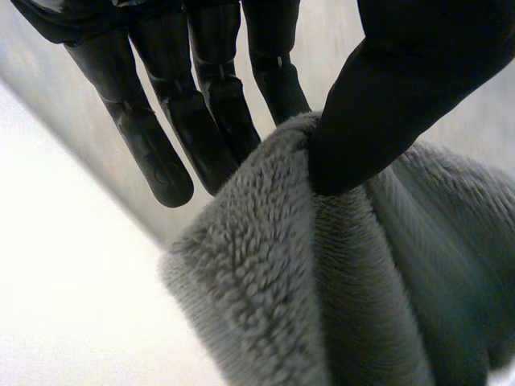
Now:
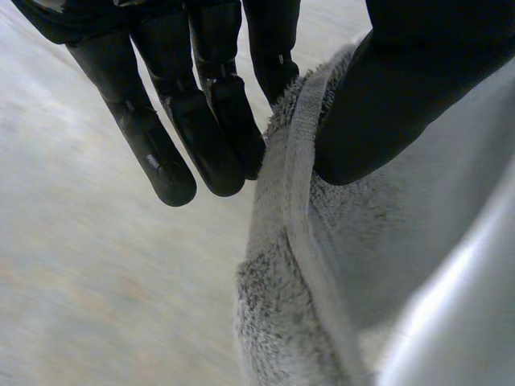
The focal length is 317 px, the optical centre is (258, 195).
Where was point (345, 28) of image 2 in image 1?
out of view
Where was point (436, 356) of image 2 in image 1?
out of view
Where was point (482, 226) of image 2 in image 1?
out of view
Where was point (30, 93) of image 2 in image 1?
out of view
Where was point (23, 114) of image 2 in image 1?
out of view
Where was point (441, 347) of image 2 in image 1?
out of view
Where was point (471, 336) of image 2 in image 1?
out of view
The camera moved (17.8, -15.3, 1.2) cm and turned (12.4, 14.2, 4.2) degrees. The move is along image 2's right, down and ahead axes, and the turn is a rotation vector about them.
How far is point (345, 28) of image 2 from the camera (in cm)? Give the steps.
Same point in image 1: out of view, so can't triangulate
Depth by eye ~ 73.4 cm
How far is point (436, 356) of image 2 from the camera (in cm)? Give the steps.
Same point in image 1: out of view, so can't triangulate
Depth by eye ~ 42.5 cm
